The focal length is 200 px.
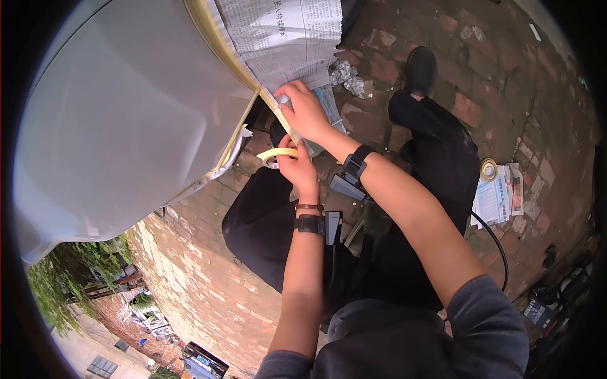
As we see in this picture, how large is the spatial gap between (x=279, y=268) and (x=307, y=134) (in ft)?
0.93

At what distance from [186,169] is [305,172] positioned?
0.24m

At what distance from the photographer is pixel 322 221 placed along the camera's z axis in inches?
15.57

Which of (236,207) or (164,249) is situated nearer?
(236,207)

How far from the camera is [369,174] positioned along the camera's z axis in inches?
11.92

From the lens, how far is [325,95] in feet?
1.42

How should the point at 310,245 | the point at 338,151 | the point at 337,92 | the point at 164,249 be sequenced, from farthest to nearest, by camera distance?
the point at 164,249
the point at 337,92
the point at 310,245
the point at 338,151

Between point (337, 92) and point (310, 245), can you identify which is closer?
point (310, 245)

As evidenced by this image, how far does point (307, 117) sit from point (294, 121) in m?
0.03

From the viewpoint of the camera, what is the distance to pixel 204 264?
58.92 inches

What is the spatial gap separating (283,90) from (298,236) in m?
0.29

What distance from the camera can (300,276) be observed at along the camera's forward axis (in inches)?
13.54

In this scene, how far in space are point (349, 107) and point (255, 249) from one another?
62.3 centimetres

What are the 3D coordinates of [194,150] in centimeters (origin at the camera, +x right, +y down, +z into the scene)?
(-20.2, -6.7, 28.9)

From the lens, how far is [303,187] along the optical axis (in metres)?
0.41

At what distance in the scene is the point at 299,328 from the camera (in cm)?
26.7

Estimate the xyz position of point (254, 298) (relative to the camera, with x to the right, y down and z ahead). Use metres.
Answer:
(-0.488, 0.935, 1.434)

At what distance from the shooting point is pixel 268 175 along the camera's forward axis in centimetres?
62.6

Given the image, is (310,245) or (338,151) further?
(310,245)

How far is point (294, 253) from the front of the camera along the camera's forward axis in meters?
0.37

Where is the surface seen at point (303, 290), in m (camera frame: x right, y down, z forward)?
(-0.014, 0.185, 0.325)

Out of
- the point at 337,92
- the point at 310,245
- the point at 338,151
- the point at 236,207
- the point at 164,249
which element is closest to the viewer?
the point at 338,151

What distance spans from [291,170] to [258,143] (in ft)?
1.78
